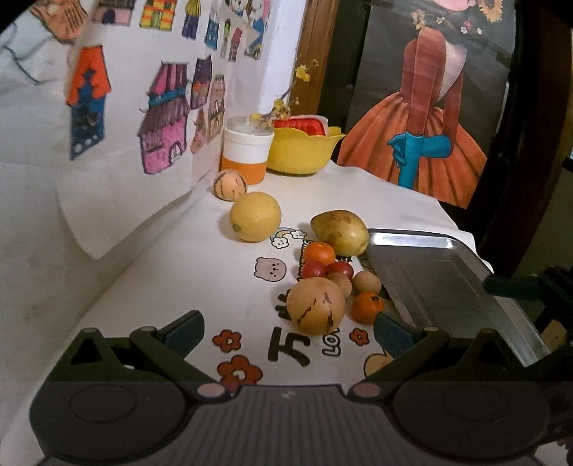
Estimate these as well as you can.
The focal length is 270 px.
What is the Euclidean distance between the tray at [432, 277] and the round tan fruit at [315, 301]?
Roughly 19.7 centimeters in a straight line.
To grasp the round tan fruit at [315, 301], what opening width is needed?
About 4.3 centimeters.
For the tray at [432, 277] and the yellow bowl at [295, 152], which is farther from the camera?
My answer is the yellow bowl.
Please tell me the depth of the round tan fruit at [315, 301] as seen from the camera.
Its depth is about 19.0 centimeters.
